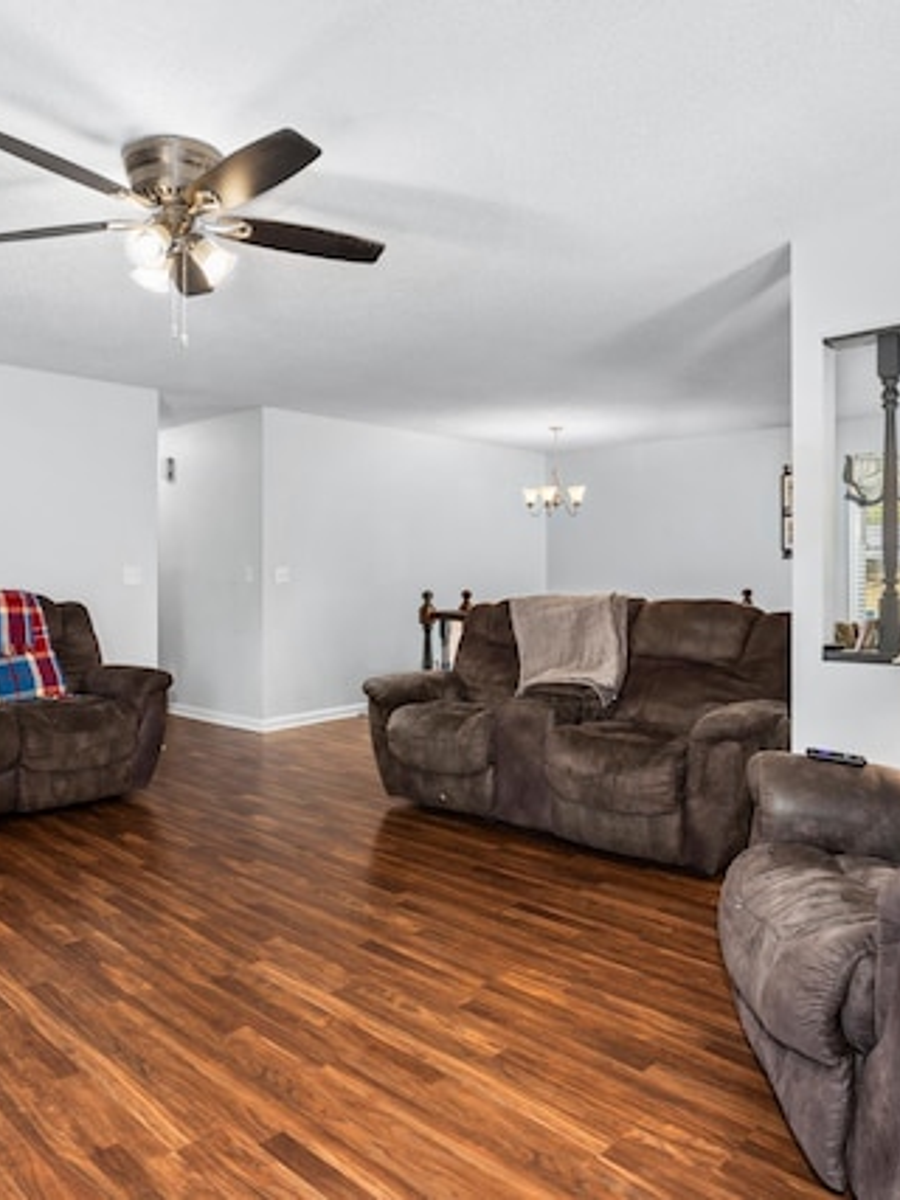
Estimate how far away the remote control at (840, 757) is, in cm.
225.3
